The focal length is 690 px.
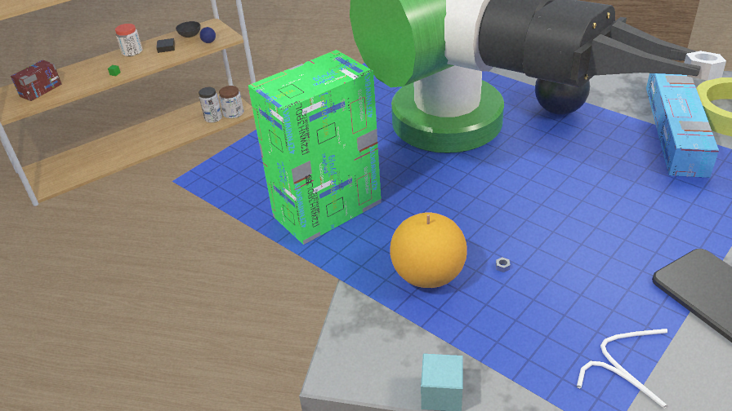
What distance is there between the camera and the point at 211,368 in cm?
176.4

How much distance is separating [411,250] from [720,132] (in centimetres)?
45.3

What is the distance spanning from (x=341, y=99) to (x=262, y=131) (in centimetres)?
8.5

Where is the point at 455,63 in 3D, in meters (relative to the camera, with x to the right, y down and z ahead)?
(0.084, -0.133, 0.647)

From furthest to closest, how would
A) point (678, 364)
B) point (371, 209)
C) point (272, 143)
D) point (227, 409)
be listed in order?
point (227, 409) > point (371, 209) > point (272, 143) > point (678, 364)

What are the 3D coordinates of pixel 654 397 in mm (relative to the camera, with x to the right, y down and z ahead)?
(230, 154, 552)

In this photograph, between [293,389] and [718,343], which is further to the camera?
[293,389]

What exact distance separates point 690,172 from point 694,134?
0.043 meters

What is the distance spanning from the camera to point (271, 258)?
6.778 ft

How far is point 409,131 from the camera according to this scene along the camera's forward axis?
0.832 metres

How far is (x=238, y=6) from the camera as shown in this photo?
2.403 meters

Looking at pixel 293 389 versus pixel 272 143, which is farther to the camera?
pixel 293 389

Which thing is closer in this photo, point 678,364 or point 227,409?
point 678,364

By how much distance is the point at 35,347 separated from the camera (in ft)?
6.076

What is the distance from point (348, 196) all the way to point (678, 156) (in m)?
0.363

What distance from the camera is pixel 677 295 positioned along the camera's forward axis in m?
0.627

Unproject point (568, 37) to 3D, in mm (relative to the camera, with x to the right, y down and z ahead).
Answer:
(163, -135, 557)

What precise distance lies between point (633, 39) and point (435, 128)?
0.276 meters

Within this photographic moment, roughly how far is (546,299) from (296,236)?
26.2 centimetres

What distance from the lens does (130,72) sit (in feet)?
7.672

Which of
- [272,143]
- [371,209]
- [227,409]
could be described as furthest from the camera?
[227,409]

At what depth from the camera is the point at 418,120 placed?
82.8 centimetres

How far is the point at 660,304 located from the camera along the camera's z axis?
0.630 meters
